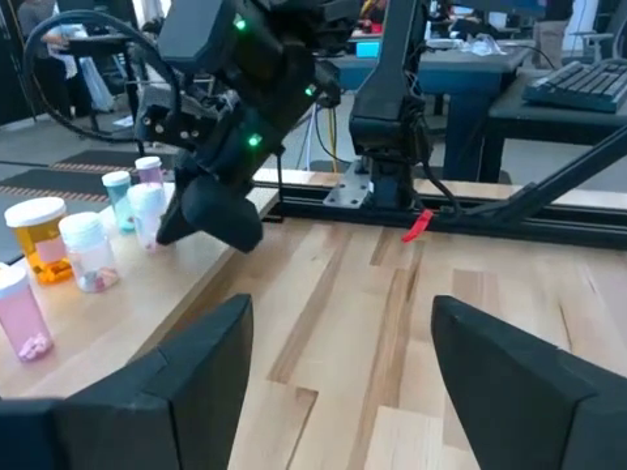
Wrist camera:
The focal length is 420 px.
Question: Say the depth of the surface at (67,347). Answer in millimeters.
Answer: approximately 294 mm

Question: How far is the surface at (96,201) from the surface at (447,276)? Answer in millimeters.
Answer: approximately 2695 mm

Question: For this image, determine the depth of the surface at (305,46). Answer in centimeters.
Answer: approximately 32.2 cm

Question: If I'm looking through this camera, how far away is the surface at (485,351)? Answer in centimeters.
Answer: approximately 8.0 cm

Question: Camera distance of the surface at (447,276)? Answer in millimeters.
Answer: approximately 444 mm

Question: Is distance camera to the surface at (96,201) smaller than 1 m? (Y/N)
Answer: N

